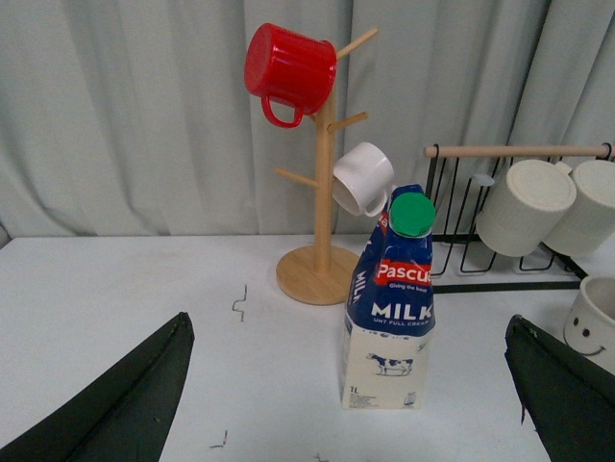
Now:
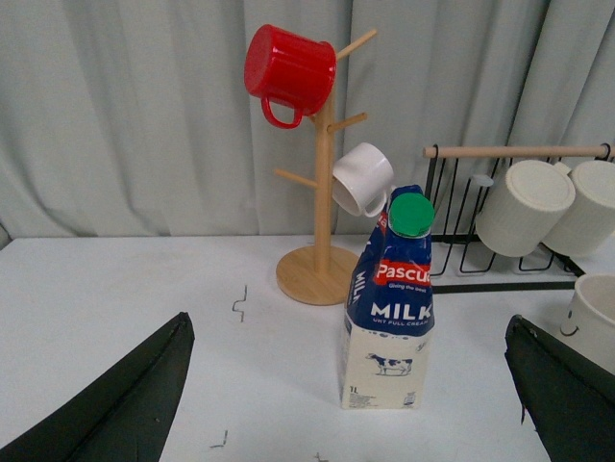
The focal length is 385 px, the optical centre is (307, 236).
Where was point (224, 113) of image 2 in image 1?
[224, 112]
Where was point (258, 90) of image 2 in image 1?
[258, 90]
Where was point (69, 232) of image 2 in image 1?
[69, 231]
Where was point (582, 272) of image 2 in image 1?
[583, 272]
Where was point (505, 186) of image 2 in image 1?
[506, 185]
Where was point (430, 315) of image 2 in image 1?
[430, 315]
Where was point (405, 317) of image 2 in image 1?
[406, 317]
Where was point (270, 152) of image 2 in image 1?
[270, 151]
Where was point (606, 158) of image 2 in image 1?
[607, 157]
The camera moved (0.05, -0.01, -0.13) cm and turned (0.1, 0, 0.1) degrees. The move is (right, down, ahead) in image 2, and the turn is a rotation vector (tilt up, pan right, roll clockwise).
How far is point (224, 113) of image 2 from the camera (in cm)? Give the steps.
In image 1: (224, 112)
Lens distortion: small
With the camera's turn undone = (224, 112) rotated by (-0.1, 0, -0.1) degrees = (224, 113)
Parallax in x = 224 − 224 = 0 px, too small to triangulate
Depth ≈ 50.4 cm
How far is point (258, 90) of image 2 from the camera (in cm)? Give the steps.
In image 1: (258, 90)
Lens distortion: small
With the camera's turn undone = (258, 90) rotated by (-0.1, 0, -0.1) degrees = (258, 91)
Parallax in y = 91 − 90 = 1 px, too small to triangulate
Depth ≈ 36.7 cm
